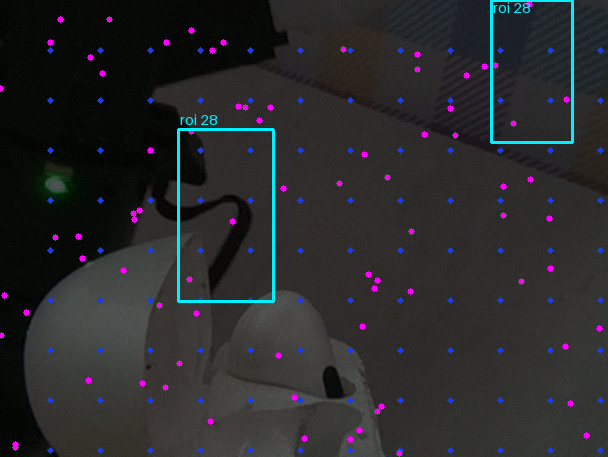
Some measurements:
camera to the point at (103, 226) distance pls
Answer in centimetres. approx. 20.6 cm
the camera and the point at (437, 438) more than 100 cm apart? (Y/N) N
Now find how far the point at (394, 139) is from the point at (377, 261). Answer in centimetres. approx. 24.6 cm
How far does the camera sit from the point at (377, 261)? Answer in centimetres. approx. 59.5 cm
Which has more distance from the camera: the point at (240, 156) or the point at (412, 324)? the point at (240, 156)
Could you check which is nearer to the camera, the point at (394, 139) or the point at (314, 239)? the point at (314, 239)
